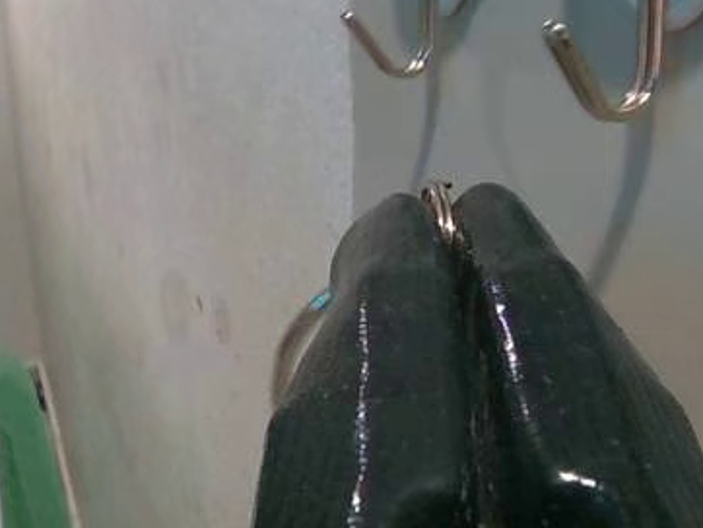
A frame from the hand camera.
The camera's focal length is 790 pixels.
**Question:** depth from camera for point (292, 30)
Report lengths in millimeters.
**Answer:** Estimated at 264 millimeters.

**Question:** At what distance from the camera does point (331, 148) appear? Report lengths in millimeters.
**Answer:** The camera is 257 millimeters from point (331, 148).

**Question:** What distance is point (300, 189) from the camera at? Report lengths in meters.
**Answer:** I'd estimate 0.289 meters.

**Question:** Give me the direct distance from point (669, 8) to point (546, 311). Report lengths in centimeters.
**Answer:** It comes to 6.8 centimeters.

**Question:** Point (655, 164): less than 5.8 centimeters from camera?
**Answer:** No.

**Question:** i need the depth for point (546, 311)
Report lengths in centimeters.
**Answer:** The camera is 6.9 centimeters from point (546, 311).

